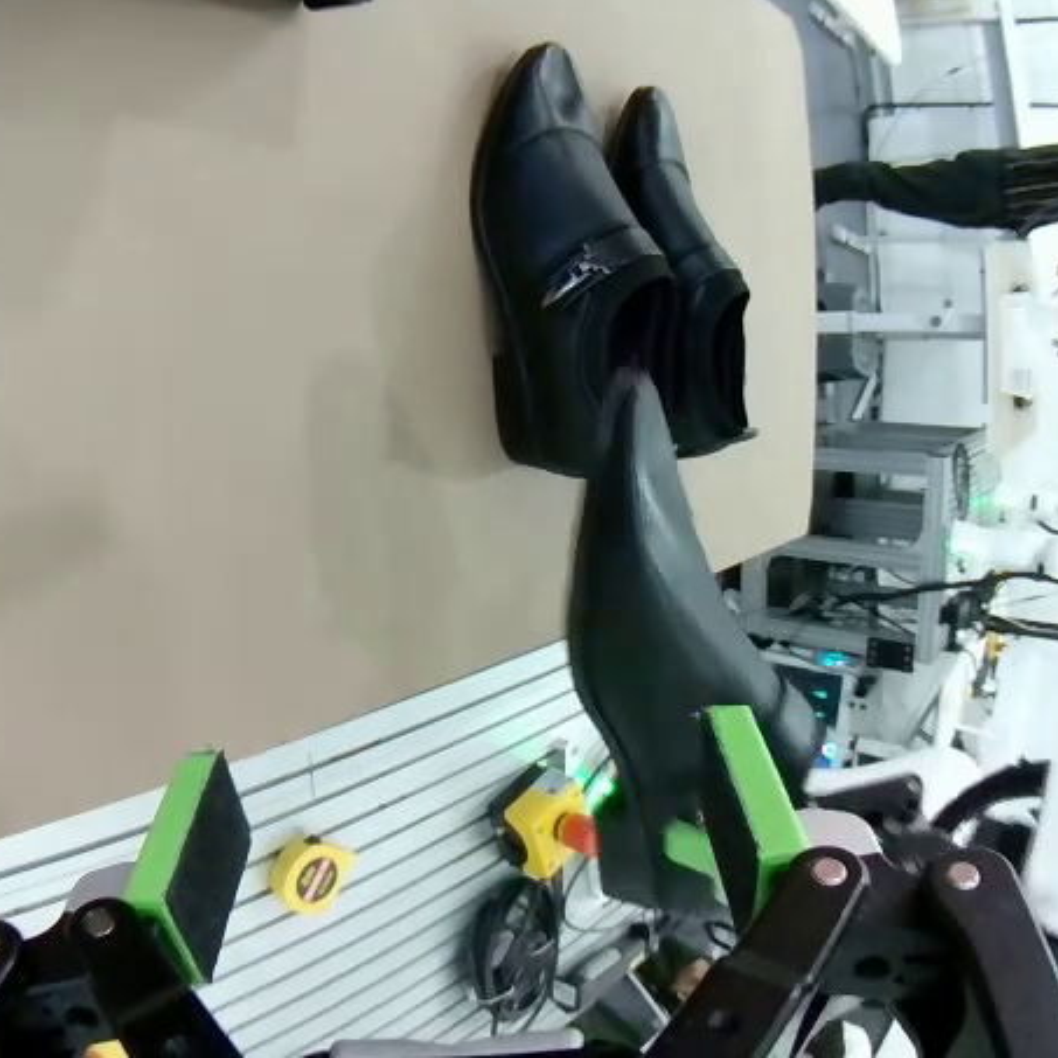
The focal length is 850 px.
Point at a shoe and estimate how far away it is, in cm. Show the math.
Pixel: (580, 276)
Edges: (485, 270), (658, 248)
Apparent size = √((658 − 485)² + (270 − 248)²) = 174 px
True size ≈ 10.3 cm
Distance from the camera = focal length × true size ÷ apparent size = 850 × 10.3 ÷ 174 = 50.3 cm
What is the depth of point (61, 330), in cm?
32.6
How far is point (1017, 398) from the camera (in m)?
2.055
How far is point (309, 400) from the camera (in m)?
0.422
